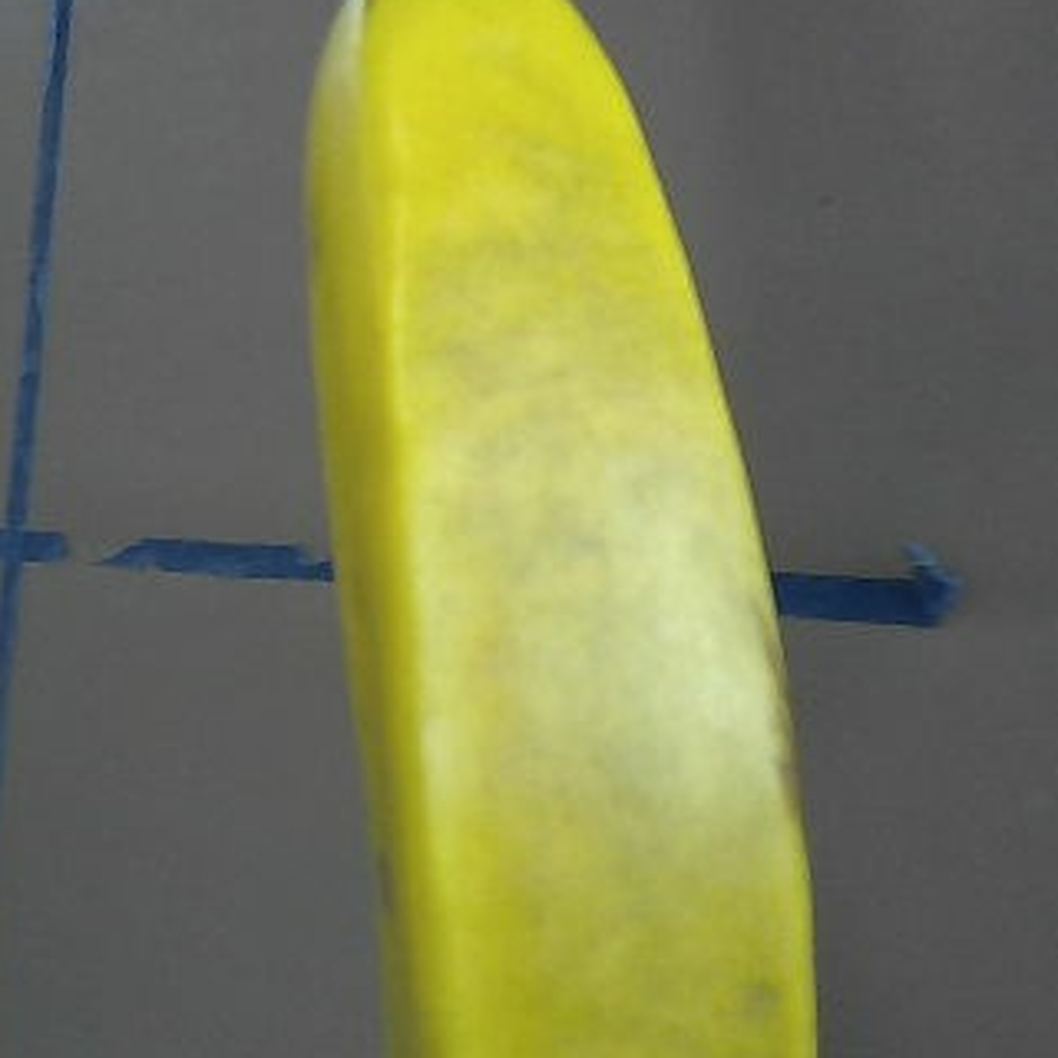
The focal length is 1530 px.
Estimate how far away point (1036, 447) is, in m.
0.324
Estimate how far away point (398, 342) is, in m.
0.118
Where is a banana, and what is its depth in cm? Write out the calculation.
Location: (553, 580)
Opposite edges: (343, 603), (760, 559)
Span in pixels = sqrt((760 - 343)**2 + (603 - 559)**2) = 419 px
Physical span ~ 3.2 cm
Depth = focal length * physical span / span in pixels = 1530 * 3.2 / 419 = 11.7 cm
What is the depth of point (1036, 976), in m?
0.309
